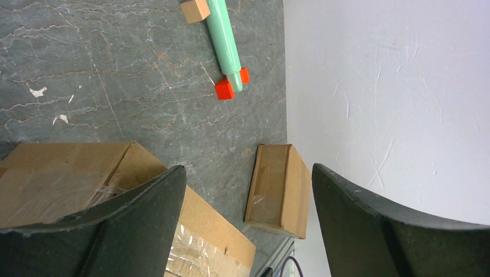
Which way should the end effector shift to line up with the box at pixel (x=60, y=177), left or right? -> left
